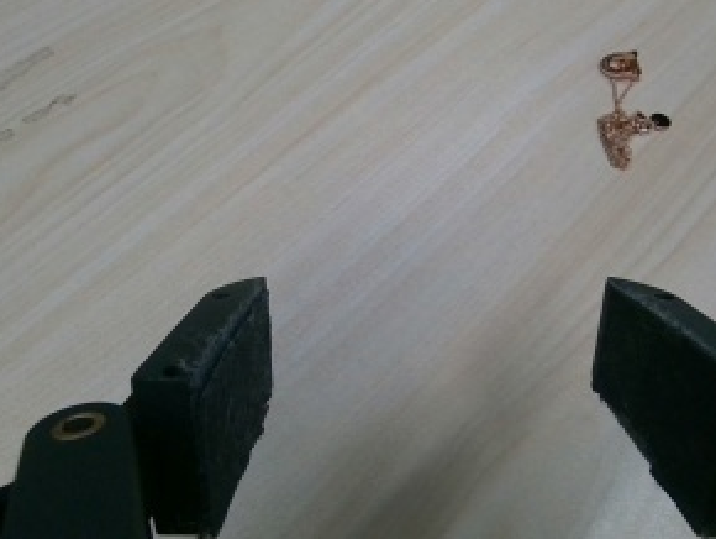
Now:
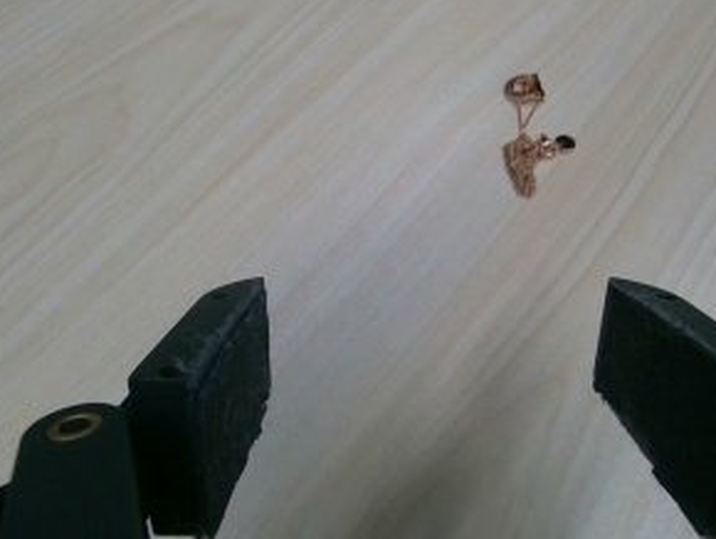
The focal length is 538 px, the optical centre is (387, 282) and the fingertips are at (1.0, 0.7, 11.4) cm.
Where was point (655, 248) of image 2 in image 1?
out of view
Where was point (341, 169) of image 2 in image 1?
[437, 127]
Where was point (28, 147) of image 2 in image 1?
[128, 79]
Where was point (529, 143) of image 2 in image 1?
[624, 118]
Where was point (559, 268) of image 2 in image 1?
[653, 238]
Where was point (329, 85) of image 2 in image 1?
[427, 46]
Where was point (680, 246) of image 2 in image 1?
out of view
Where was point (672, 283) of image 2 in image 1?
out of view
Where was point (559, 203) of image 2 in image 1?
[653, 178]
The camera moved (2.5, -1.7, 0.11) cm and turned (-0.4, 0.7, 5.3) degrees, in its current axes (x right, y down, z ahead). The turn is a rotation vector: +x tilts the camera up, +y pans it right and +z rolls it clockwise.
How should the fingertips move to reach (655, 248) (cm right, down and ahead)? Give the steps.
In image 1: out of view, so can't triangulate
Depth ≈ 16.3 cm
Right of the camera = (x − centre x) × depth ÷ focal length = (655 − 387) × 16.3 ÷ 538 = 8.1 cm
Down from the camera = (y − centre y) × depth ÷ focal length = (248 − 282) × 16.3 ÷ 538 = -1.0 cm
Offset = (right, down, depth) − fingertips = (8.1, -1.0, 16.3) − (1.0, 0.7, 11.4) = (7.1, -1.7, 4.9) cm
Between the fingers? no
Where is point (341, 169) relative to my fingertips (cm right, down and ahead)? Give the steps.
In image 1: (437, 127)
Lens distortion: small
Without the rotation = (437, 127) rotated by (0.4, -0.7, -5.3) degrees = (416, 119)
Parallax in x = 416 − 341 = 75 px
Pixels from centre = 416 − 387 = 29 px
Depth = (focal length × move right − pixels from centre × move ahead) ÷ parallax = (538 × 2.5 − 29 × 0.11) ÷ 75 = (1345 − 3.19) ÷ 75 = 1341.81 ÷ 75 = 17.9 cm
Right of the camera = (x − centre x) × depth ÷ focal length = (341 − 387) × 17.9 ÷ 538 = -1.5 cm
Down from the camera = (y − centre y) × depth ÷ focal length = (169 − 282) × 17.9 ÷ 538 = -3.8 cm
Offset = (right, down, depth) − fingertips = (-1.5, -3.8, 17.9) − (1.0, 0.7, 11.4) = (-2.5, -4.5, 6.5) cm
Between the fingers? no
